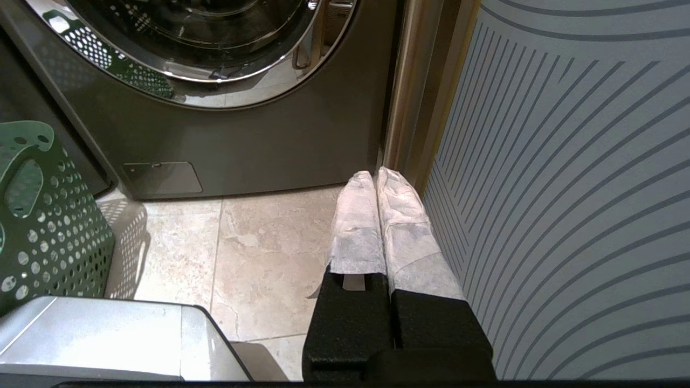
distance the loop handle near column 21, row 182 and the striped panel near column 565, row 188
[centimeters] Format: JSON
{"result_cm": 71.1}
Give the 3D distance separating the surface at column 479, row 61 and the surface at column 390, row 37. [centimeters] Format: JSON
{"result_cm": 43.4}
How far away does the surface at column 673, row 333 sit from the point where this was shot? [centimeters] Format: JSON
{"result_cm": 14.6}
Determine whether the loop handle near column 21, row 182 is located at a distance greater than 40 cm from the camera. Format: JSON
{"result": true}
